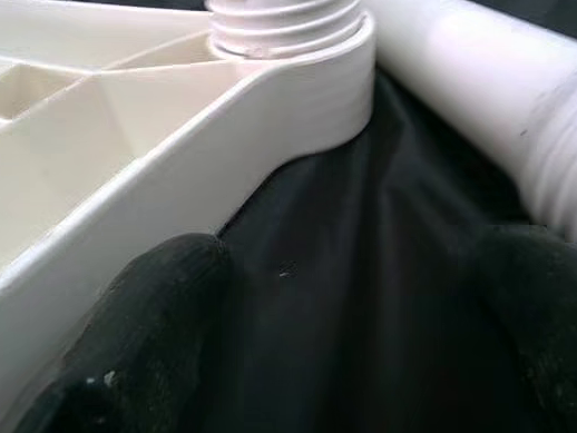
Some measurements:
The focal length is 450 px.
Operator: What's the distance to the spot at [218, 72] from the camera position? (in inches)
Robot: 4.9
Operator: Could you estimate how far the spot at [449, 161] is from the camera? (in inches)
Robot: 5.2
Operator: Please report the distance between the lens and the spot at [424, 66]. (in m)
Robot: 0.146
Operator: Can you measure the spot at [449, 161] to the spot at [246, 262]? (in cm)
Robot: 6.7
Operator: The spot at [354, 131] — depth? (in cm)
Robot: 15.1
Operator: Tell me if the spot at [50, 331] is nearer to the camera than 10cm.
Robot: yes
